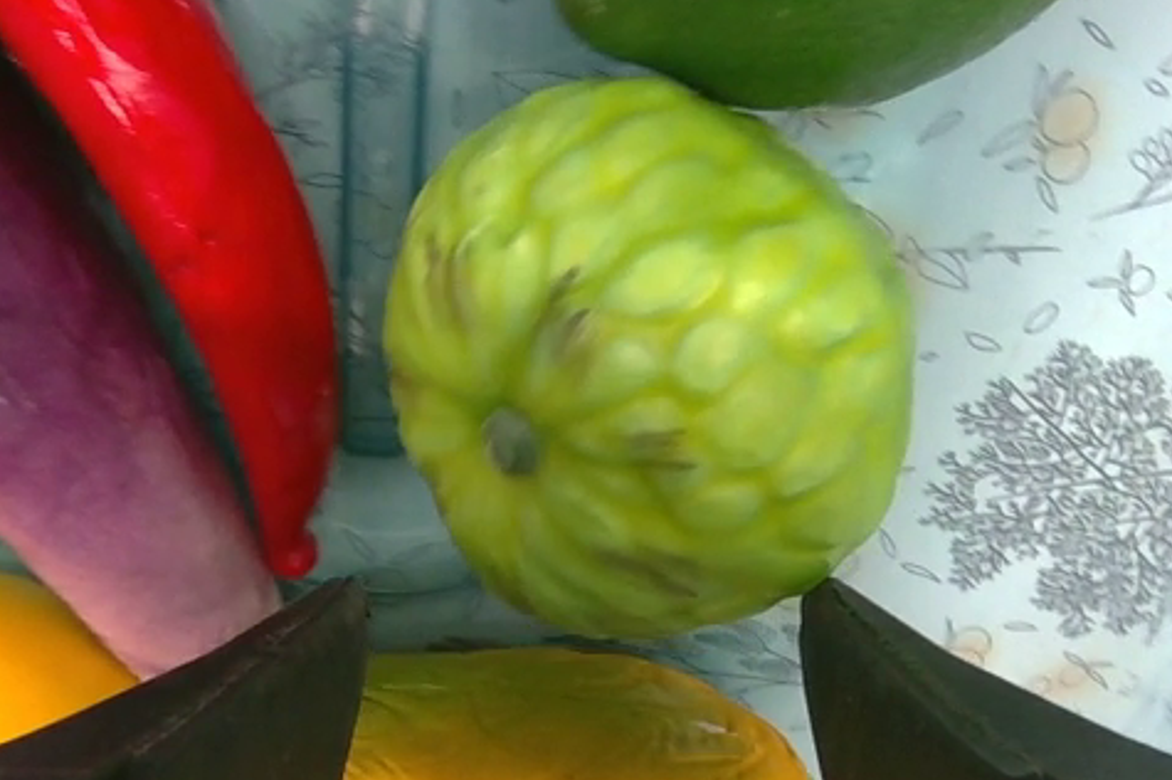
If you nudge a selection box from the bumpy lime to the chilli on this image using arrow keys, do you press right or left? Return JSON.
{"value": "left"}
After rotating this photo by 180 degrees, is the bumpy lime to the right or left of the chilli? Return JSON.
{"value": "left"}
